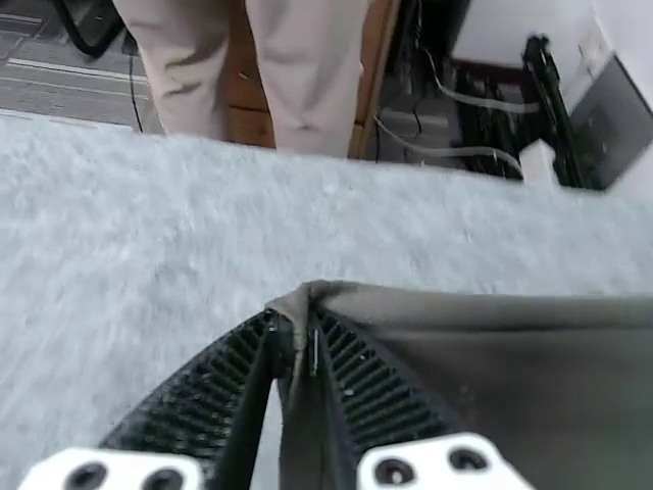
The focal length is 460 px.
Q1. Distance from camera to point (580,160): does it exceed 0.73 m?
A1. yes

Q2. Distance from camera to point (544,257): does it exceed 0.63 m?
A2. no

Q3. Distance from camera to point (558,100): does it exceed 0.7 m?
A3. yes

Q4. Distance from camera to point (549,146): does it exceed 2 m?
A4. no

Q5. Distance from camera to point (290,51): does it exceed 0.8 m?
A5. no

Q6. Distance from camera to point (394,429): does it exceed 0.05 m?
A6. yes

